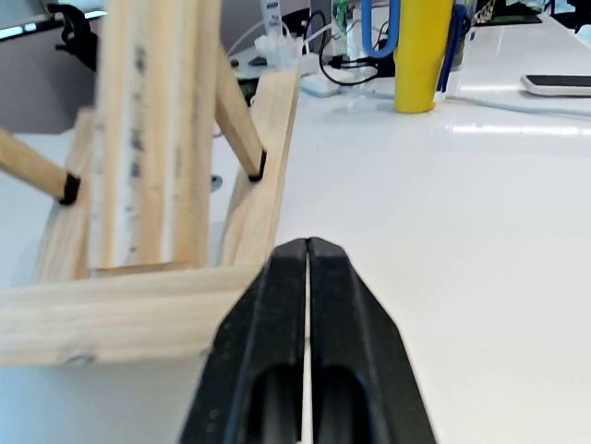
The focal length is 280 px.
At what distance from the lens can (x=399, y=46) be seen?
416 mm

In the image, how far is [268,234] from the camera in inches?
6.45

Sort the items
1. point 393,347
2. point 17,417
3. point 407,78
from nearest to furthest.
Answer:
1. point 393,347
2. point 17,417
3. point 407,78

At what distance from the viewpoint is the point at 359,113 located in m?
0.478

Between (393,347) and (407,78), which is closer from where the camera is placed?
(393,347)

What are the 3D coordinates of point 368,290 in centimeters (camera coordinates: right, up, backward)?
(1.7, -1.4, -7.0)

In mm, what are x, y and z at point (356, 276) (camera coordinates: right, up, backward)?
(15, -11, -73)

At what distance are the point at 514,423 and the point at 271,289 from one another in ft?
0.536

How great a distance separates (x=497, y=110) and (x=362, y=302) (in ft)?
1.590

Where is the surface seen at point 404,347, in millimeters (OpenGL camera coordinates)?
(22, -24, -60)

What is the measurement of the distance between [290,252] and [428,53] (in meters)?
0.459

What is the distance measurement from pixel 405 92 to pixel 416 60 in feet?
0.145

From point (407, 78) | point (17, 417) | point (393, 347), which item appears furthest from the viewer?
point (407, 78)

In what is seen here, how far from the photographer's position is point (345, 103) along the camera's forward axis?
0.526 meters

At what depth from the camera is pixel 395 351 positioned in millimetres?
59

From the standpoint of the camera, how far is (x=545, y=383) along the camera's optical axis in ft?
0.502

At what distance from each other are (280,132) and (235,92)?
2.22 inches

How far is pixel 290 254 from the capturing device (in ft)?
0.266

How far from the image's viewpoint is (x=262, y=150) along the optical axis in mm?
193

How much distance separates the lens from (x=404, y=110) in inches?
17.93

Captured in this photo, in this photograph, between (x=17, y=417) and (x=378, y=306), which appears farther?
(x=17, y=417)
